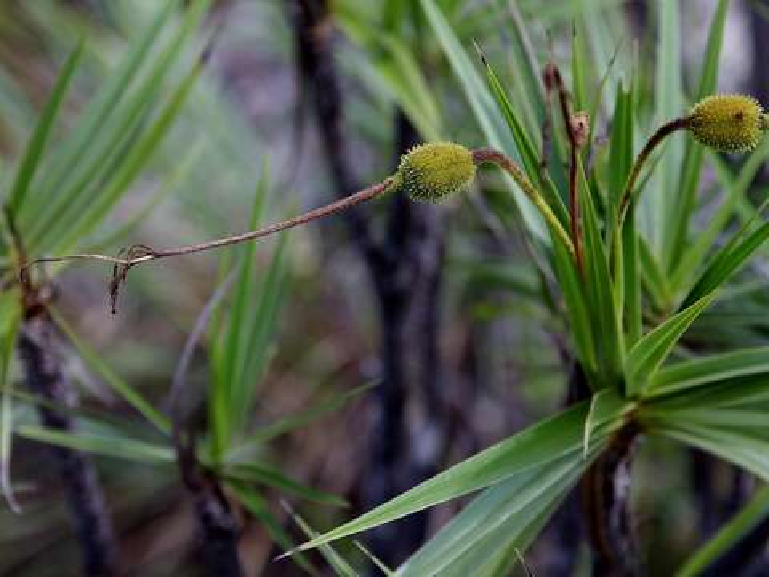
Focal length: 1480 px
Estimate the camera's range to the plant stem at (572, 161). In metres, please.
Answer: About 0.39 m
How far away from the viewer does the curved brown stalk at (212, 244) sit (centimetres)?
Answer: About 36 cm
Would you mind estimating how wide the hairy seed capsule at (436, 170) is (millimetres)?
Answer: About 14 mm
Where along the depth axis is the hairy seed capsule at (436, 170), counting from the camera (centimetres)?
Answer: About 37 cm
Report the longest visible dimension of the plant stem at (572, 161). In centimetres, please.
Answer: About 6 cm
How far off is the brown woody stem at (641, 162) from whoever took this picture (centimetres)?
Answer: About 40 cm
